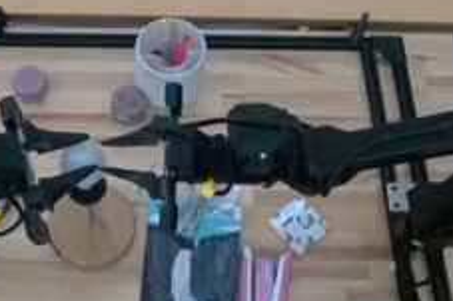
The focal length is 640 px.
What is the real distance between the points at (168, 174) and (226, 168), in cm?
6.9
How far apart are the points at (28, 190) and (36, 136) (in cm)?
6.6
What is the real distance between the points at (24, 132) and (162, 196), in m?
0.185
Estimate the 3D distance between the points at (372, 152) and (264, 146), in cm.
13.8
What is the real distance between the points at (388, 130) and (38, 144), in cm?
40.8
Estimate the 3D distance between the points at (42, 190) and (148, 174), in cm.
12.6
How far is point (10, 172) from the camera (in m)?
0.699
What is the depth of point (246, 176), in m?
0.753
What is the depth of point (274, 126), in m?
0.681
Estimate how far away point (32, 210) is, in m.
0.730
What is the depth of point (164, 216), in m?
0.739
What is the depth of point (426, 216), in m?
0.895
